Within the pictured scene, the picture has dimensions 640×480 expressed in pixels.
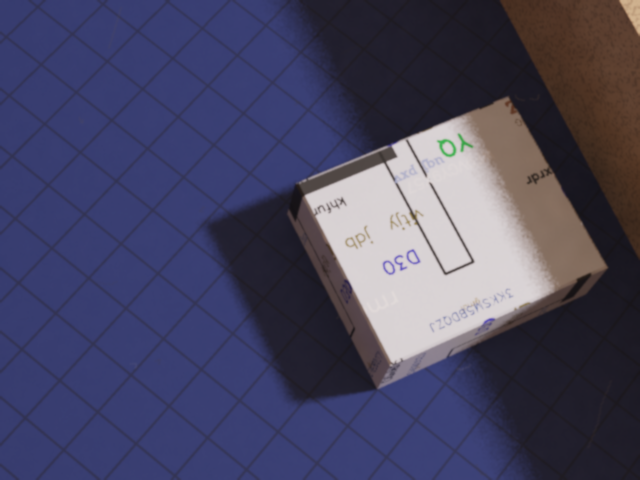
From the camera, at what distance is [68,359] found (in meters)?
0.498

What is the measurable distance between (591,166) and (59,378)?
0.198 m

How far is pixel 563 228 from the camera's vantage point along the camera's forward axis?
50.5cm

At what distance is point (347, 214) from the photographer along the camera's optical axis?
49.8 cm

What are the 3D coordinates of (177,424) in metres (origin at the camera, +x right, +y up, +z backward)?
(-0.045, -0.059, -0.495)

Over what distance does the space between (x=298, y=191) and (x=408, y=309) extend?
0.053m

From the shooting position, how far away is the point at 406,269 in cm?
49.3

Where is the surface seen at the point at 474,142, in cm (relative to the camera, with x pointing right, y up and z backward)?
(5.1, 3.2, -51.3)

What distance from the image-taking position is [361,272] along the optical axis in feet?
1.612

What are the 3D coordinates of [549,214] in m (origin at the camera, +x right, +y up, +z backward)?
(0.075, 0.008, -0.506)

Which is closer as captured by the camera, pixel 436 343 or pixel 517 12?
pixel 436 343

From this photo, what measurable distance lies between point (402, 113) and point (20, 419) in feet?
0.554

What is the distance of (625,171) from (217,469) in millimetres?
168

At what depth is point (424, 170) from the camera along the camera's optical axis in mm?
507

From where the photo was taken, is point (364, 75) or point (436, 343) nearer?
point (436, 343)

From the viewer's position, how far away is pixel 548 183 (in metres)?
0.511

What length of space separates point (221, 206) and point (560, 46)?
129 mm

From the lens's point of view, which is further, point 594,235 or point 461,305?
point 594,235

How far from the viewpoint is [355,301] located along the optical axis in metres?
0.489

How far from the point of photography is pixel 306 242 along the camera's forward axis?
51.6 centimetres

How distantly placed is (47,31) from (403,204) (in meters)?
0.142
